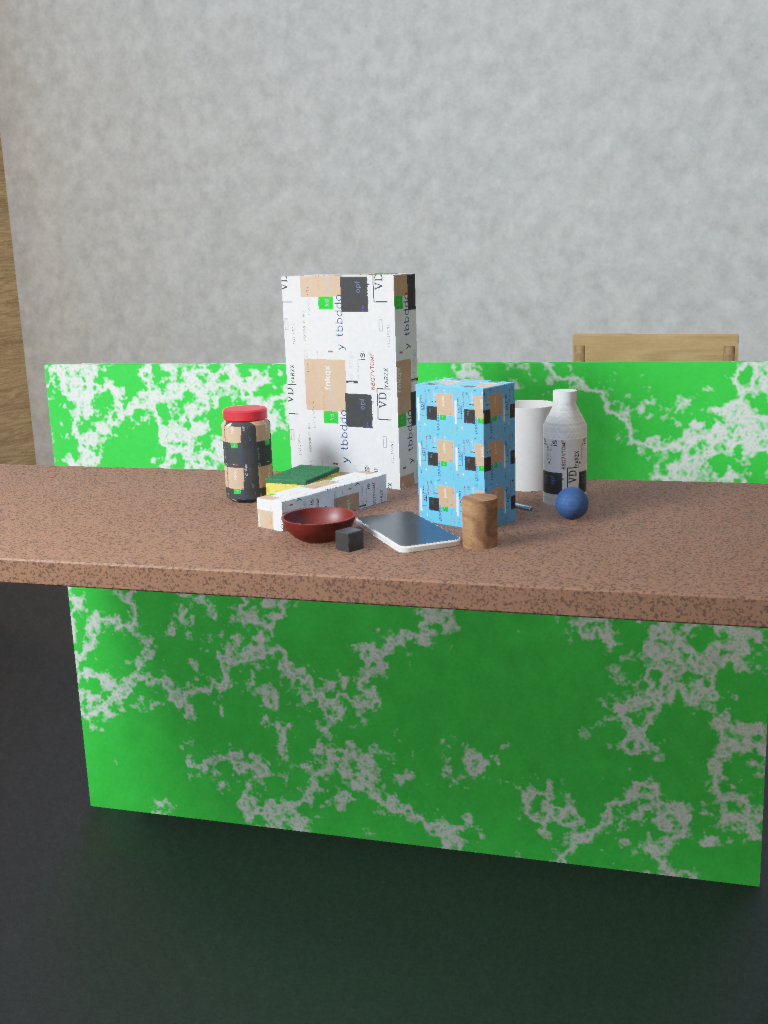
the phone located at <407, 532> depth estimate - 4 ft
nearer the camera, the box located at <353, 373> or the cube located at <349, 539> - the cube
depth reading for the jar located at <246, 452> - 5 ft
